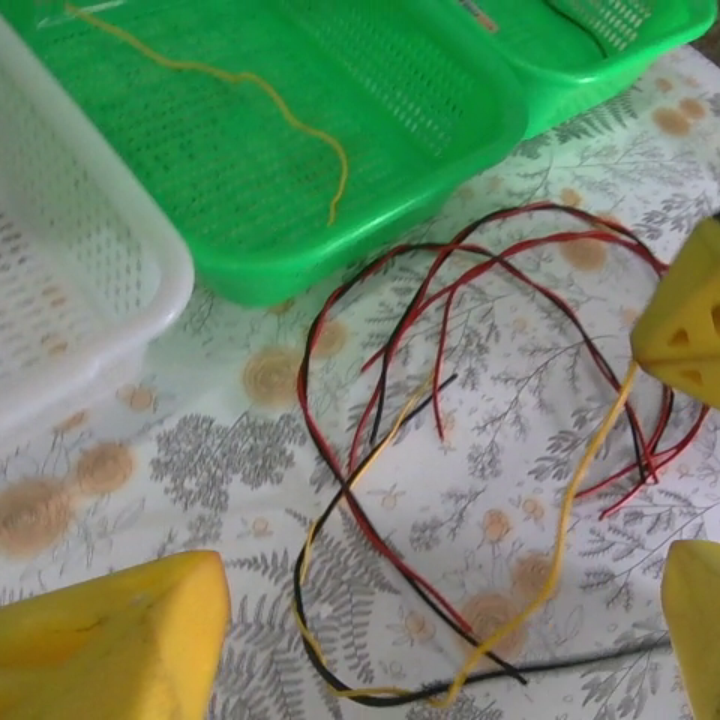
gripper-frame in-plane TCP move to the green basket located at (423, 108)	left 0.01 m, up 0.05 m
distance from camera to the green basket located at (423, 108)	0.45 m
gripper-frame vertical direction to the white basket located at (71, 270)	down
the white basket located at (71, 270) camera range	0.35 m
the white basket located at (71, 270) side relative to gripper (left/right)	left
